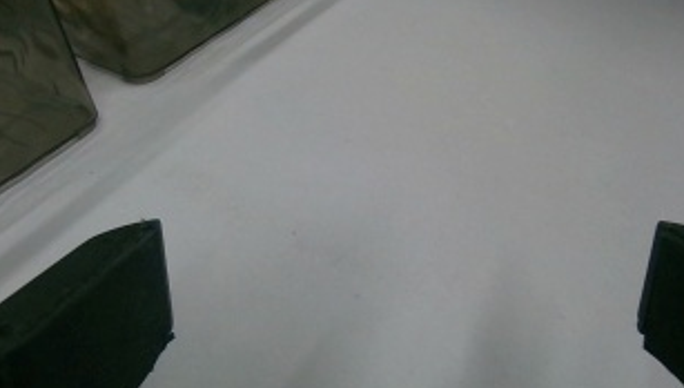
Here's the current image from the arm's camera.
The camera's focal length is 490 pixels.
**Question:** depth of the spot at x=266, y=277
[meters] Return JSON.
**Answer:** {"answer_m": 0.154}

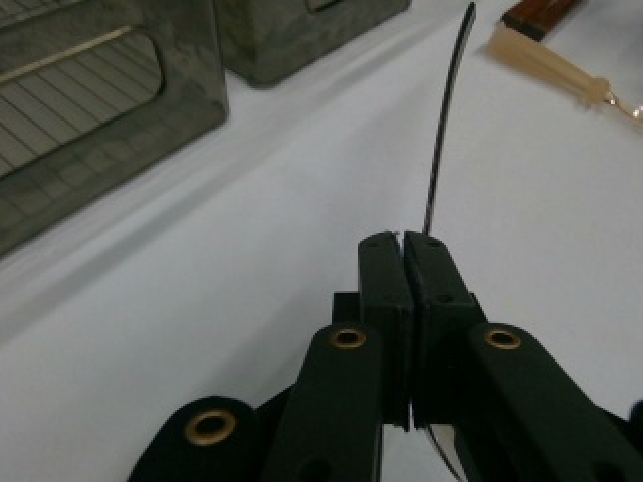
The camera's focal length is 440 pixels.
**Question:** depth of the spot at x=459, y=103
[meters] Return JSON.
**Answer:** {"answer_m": 0.247}

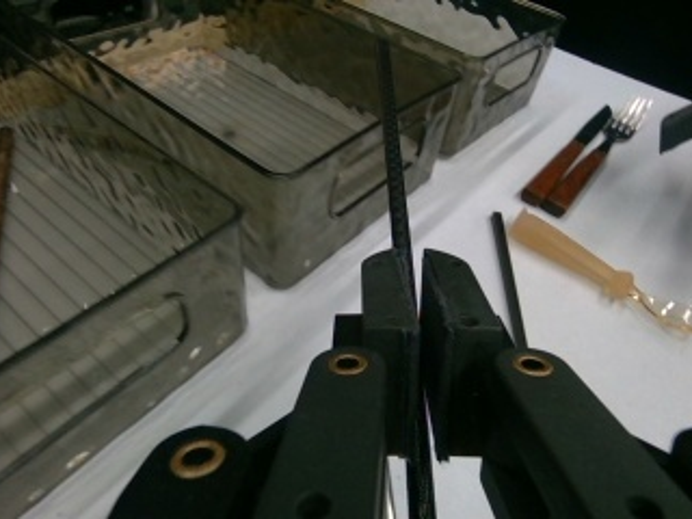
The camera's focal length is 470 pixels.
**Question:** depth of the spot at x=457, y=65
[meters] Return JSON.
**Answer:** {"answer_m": 0.297}

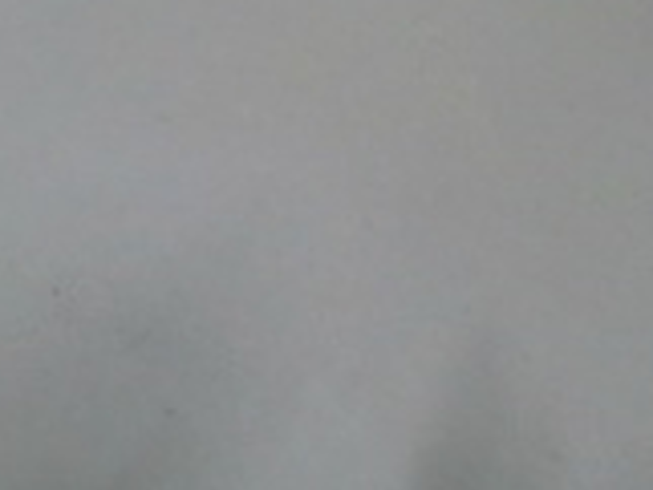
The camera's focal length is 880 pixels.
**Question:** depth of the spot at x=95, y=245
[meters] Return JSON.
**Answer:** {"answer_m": 0.164}

